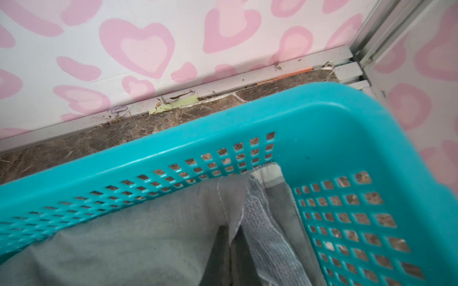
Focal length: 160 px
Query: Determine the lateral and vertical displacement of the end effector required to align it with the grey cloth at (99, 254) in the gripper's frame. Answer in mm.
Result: 114 to the left, 57 down
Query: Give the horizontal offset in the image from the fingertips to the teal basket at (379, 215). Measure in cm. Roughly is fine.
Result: 8 to the right
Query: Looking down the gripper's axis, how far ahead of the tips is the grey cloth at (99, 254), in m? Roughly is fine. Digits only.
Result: 0.02
